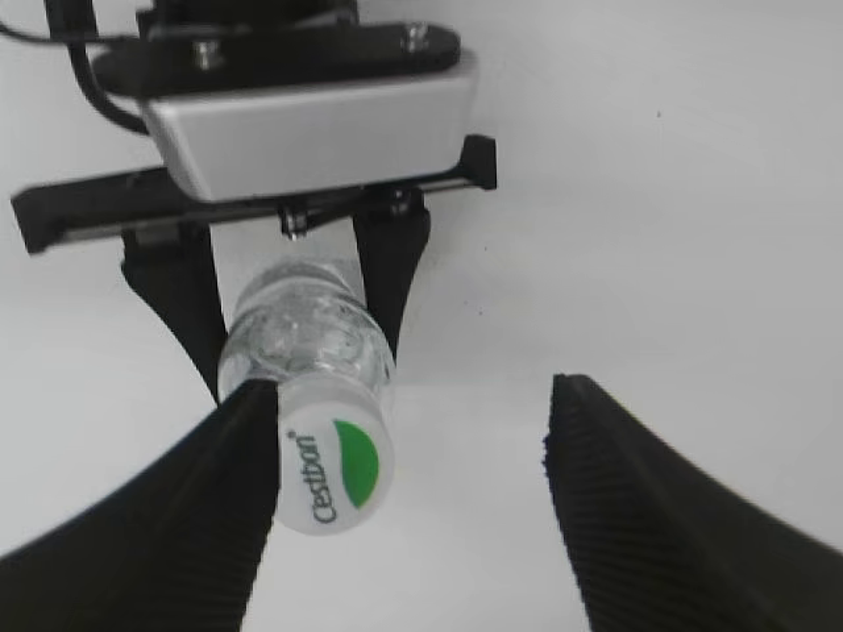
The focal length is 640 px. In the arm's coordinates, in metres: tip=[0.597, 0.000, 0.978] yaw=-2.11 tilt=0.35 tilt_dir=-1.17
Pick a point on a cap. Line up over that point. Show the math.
Cap: pixel (337, 473)
Going straight down, the gripper lands at: (360, 341)
Error right in the image ≈ -0.013 m
Error up in the image ≈ -0.017 m
Image right, in the arm's axes = (cos(yaw), sin(yaw)) = (cos(-2.11), sin(-2.11)) = (-0.513, -0.858)
Image up, in the arm's axes = (-sin(yaw), cos(yaw)) = (0.858, -0.513)
Move = error right · image right + error up · image up = -0.013 · (-0.513, -0.858) + (-0.017) · (0.858, -0.513) = (-0.008, 0.020) m
Goal = tip + move = (0.597, 0.000) + (-0.008, 0.020) = (0.589, 0.020) m
Distance to move = √((-0.008)² + 0.020²) = 0.022 m
Lined up before moving (within 0.02 m)? 0.022 ≥ 0.02, so no
